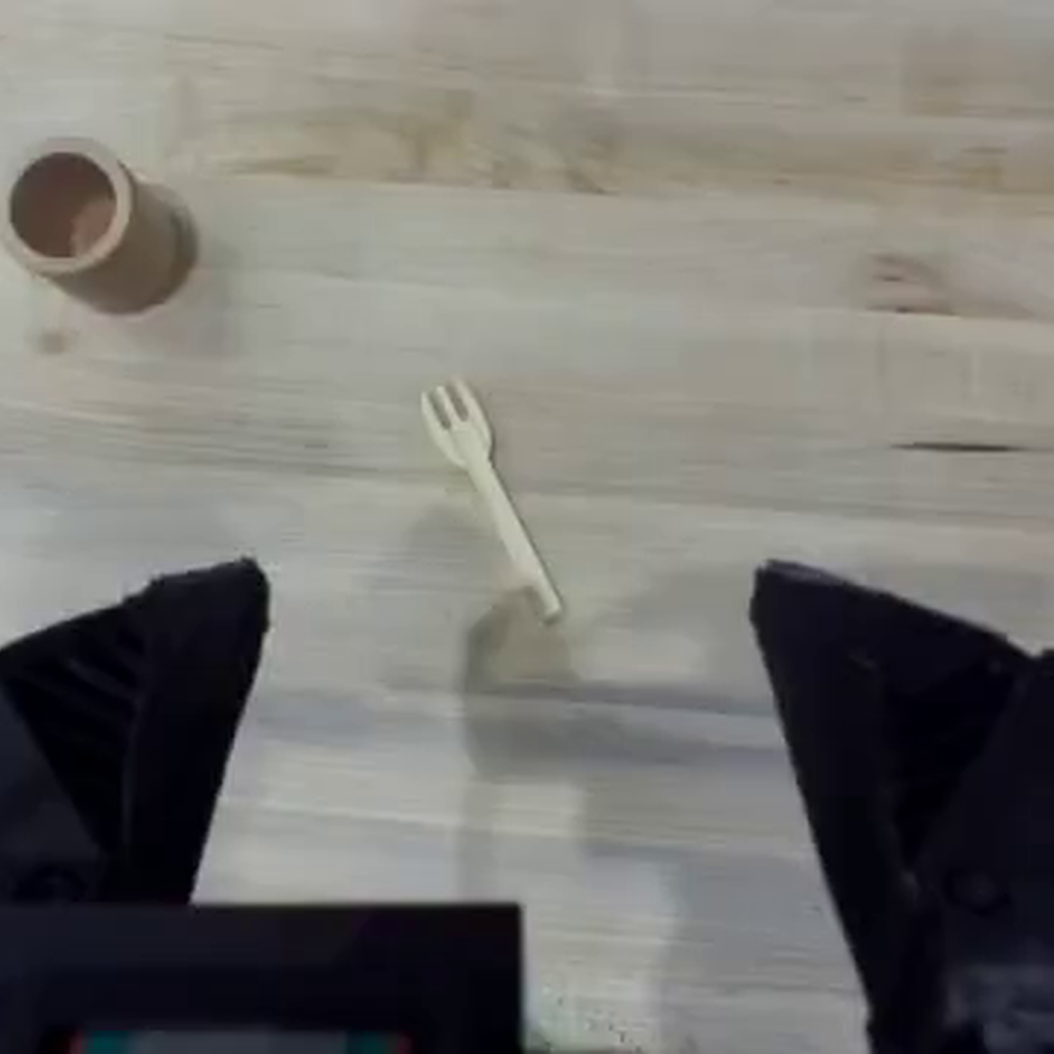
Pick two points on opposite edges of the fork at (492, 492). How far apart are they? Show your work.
Physical span ≈ 11.6 cm
Edges: (438, 384), (556, 620)
Span in the image = √((556 − 438)² + (620 − 384)²) = 264 px
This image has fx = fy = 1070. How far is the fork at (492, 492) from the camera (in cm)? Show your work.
Distance from the camera = focal length × physical span / span in the image = 1070 × 11.6 / 264 = 47.0 cm
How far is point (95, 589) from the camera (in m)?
0.47
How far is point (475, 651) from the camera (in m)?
0.46
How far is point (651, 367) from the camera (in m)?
0.47
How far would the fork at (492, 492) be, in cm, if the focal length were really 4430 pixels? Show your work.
Distance from the camera = focal length × physical span / span in the image = 4430 × 11.6 / 264 = 194.7 cm
